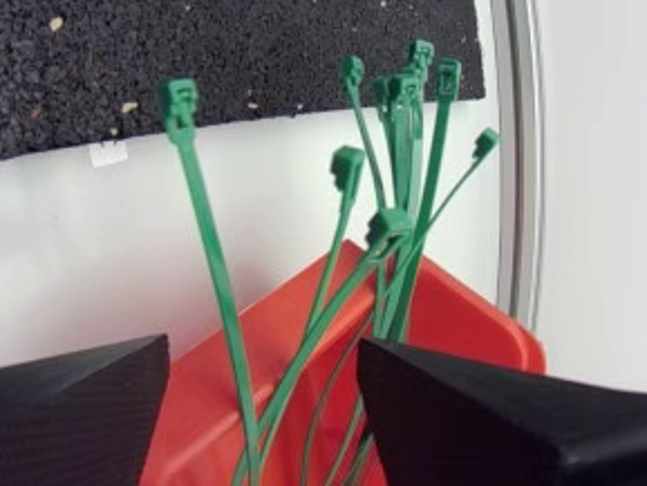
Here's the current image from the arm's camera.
What is the distance between the camera and the spot at pixel [547, 234], in inches? Reply in plain English.
The distance between the camera and the spot at pixel [547, 234] comes out to 19.8 inches.
What is the distance between the camera and the spot at pixel [283, 294], in inches? Reply in plain English.
The distance between the camera and the spot at pixel [283, 294] comes out to 6.7 inches.
What is the distance between the camera and the spot at pixel [108, 41], in inches? Reply in plain English.
The distance between the camera and the spot at pixel [108, 41] comes out to 5.7 inches.
What is the distance between the camera and the spot at pixel [298, 451], in inches? Reply in plain English.
The distance between the camera and the spot at pixel [298, 451] comes out to 10.3 inches.
What is the distance between the camera and the spot at pixel [460, 337], in inches? Reply in plain English.
The distance between the camera and the spot at pixel [460, 337] comes out to 7.7 inches.
What is the distance between the camera and the spot at pixel [97, 209], in inches? Reply in plain English.
The distance between the camera and the spot at pixel [97, 209] comes out to 6.5 inches.
How far does the spot at pixel [493, 218] lie from the point of view of this shot, in inches? Reply in plain English.
In camera coordinates, the spot at pixel [493, 218] has a depth of 18.5 inches.
Please compute the straight-line distance between the spot at pixel [97, 209] and the spot at pixel [108, 41]. I need it in inches. Reply in plain English.
Measured in 3D, the distance from the spot at pixel [97, 209] to the spot at pixel [108, 41] is 2.3 inches.
